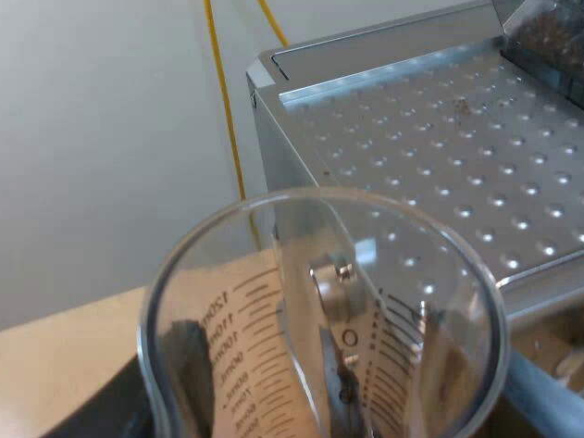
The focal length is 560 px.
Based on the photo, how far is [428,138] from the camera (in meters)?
0.318

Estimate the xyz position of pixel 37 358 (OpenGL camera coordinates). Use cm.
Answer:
(-29.0, -16.0, -64.5)

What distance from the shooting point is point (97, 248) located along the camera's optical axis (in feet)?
3.899

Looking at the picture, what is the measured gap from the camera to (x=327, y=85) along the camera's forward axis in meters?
0.359

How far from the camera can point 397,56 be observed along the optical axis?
37.7 centimetres

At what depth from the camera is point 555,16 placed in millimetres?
352

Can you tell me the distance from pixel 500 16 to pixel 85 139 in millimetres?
852

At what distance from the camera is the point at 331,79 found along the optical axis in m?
0.366

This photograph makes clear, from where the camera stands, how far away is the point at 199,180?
3.848ft

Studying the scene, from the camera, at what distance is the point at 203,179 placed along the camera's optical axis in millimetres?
1174

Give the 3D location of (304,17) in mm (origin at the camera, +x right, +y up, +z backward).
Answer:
(22, 374, -1057)

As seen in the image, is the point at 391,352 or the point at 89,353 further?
the point at 89,353

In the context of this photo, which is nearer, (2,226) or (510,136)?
(510,136)

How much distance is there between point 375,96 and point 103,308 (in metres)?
0.480

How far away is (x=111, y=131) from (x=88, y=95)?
7.6 cm

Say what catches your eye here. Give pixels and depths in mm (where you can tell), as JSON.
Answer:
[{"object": "wooden table", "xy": [59, 358], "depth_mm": 641}, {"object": "loose bean", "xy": [461, 106], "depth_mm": 337}, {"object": "clear measuring glass", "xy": [323, 312]}]

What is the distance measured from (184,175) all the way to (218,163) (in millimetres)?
74

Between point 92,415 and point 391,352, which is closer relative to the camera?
point 92,415
